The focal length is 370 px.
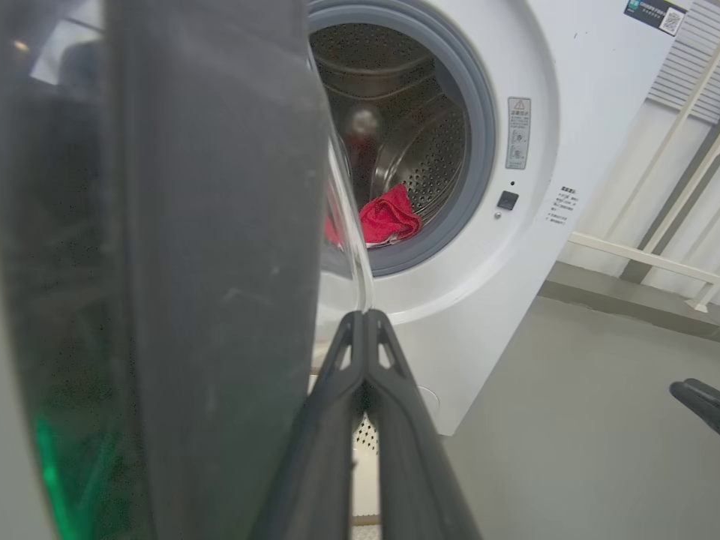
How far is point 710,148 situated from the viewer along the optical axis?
113.1 cm

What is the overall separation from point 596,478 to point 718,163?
3.773 feet

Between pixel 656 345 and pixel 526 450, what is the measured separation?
32.43 inches

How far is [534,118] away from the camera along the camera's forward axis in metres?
0.415

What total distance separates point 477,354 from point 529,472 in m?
0.285

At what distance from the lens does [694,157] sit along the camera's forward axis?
1168mm

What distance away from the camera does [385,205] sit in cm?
55.0

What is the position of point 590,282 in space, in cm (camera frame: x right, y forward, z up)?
(86.4, 136.5, -4.8)

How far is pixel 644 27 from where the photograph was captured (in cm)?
35.6

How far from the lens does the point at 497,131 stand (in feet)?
1.393

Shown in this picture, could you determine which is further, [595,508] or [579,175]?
[595,508]

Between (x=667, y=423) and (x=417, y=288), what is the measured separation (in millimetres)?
815

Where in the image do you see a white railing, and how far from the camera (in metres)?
[715,278], 1.306 metres

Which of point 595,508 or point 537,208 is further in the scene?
point 595,508

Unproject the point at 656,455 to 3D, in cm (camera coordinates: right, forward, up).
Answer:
(63.1, 76.3, -39.6)

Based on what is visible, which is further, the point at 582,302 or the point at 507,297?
the point at 582,302

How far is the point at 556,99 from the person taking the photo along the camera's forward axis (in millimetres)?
393

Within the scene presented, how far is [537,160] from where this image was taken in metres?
0.439
